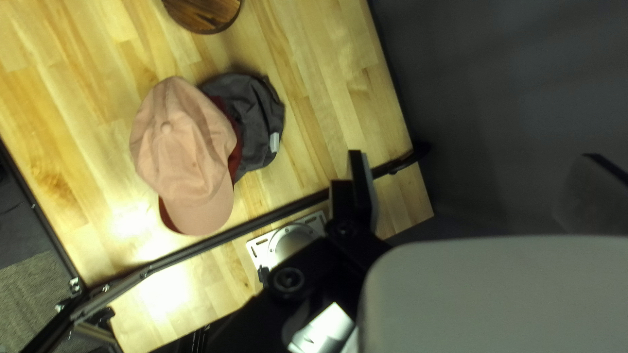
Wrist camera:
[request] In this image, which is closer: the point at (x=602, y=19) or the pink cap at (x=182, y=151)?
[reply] the point at (x=602, y=19)
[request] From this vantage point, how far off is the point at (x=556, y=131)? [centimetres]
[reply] 47.0 cm
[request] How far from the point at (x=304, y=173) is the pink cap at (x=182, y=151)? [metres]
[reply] 0.275 m
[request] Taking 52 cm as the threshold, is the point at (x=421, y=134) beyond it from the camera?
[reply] yes
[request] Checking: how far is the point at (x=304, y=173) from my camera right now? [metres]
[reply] 0.736 m
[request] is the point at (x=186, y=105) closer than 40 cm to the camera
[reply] no
